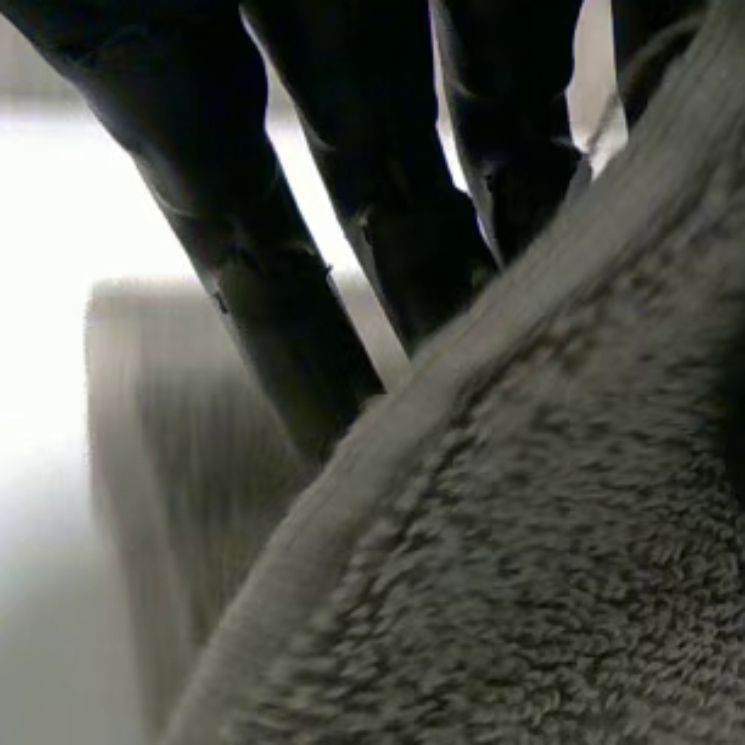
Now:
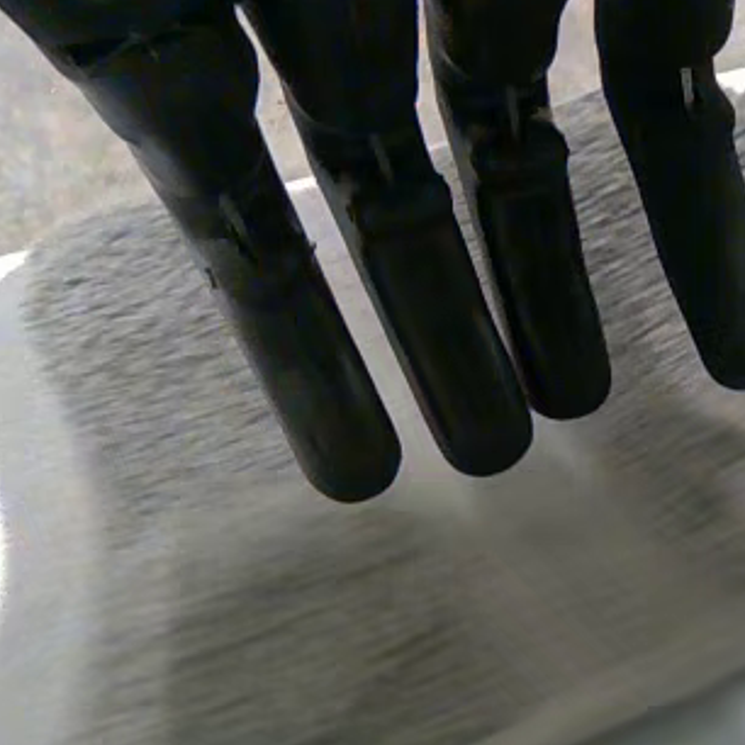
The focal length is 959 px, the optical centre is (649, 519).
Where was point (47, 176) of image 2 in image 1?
out of view
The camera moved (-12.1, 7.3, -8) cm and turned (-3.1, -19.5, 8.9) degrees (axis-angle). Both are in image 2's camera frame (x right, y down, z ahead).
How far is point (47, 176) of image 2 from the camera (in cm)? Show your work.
In image 1: out of view, so can't triangulate
Depth ≈ 61.0 cm
